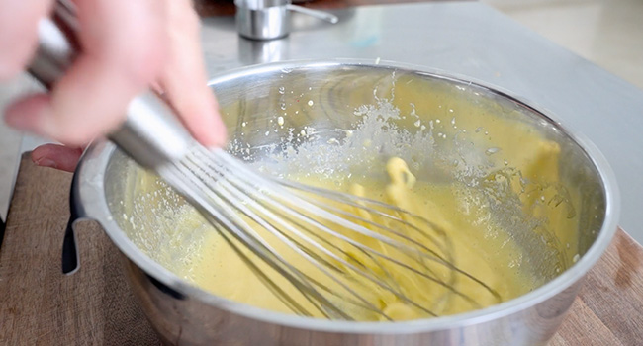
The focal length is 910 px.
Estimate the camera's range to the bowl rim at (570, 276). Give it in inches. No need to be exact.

The bowl rim at (570, 276) sits about 13 inches away.

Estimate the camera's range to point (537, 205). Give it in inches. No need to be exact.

Point (537, 205) sits about 18 inches away.

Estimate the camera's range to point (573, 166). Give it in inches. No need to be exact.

Point (573, 166) sits about 17 inches away.

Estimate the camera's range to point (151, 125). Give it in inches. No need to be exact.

Point (151, 125) sits about 14 inches away.

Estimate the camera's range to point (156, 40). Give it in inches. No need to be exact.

Point (156, 40) sits about 12 inches away.

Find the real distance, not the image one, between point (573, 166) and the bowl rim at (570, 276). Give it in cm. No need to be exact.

11 centimeters or so.

